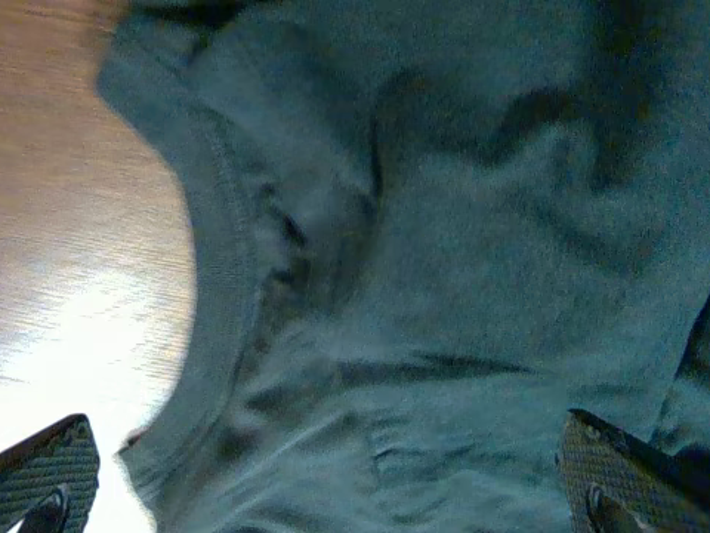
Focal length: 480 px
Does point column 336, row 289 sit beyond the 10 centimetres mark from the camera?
Yes
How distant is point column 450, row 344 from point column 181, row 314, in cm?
10.8 centimetres
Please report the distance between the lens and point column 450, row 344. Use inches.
7.2 inches
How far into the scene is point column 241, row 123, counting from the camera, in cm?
15.8 centimetres
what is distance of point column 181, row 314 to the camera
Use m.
0.194 metres
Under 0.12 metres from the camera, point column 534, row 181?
No
